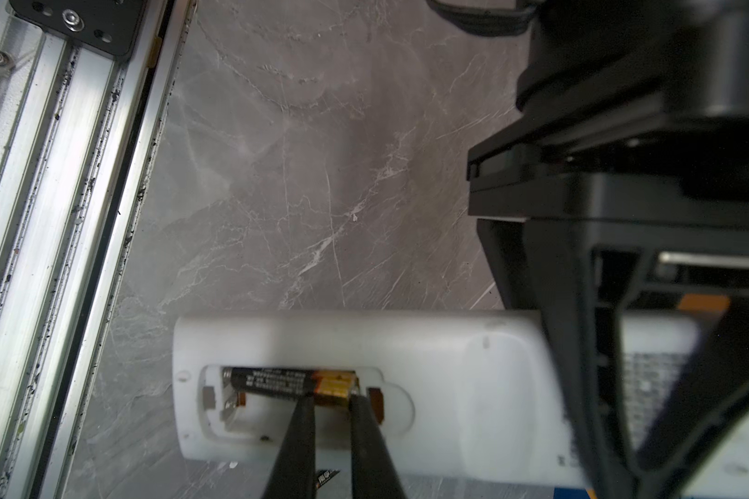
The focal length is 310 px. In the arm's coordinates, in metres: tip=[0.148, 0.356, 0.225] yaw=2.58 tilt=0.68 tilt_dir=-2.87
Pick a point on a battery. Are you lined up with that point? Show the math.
Battery: pixel (270, 381)
Going straight down, the gripper lands at: (334, 411)
Gap right in the image: about -0.015 m
Gap up in the image: about 0.006 m
Image right, in the arm's axes = (cos(yaw), sin(yaw)) = (cos(2.58), sin(2.58)) = (-0.846, 0.533)
Image up, in the arm's axes = (-sin(yaw), cos(yaw)) = (-0.533, -0.846)
Move = gap right * image right + gap up * image up = -0.015 * (-0.846, 0.533) + 0.006 * (-0.533, -0.846) = (0.009, -0.013) m
Target = tip + move = (0.148, 0.356) + (0.009, -0.013) = (0.157, 0.343) m
Distance to move = sqrt(0.009^2 + (-0.013)^2) = 0.016 m
Lined up (within 0.02 m)? 0.016 < 0.02, so yes
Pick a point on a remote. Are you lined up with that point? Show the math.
Remote: pixel (458, 397)
Going straight down, the gripper lands at: (334, 411)
Gap right in the image: about 0.030 m
Gap up in the image: about 0.006 m
Image right, in the arm's axes = (cos(yaw), sin(yaw)) = (cos(2.58), sin(2.58)) = (-0.846, 0.533)
Image up, in the arm's axes = (-sin(yaw), cos(yaw)) = (-0.533, -0.846)
Move = gap right * image right + gap up * image up = 0.030 * (-0.846, 0.533) + 0.006 * (-0.533, -0.846) = (-0.029, 0.011) m
Target = tip + move = (0.148, 0.356) + (-0.029, 0.011) = (0.119, 0.367) m
Distance to move = sqrt((-0.029)^2 + 0.011^2) = 0.031 m
Lined up (within 0.02 m)? 0.031 >= 0.02, so no
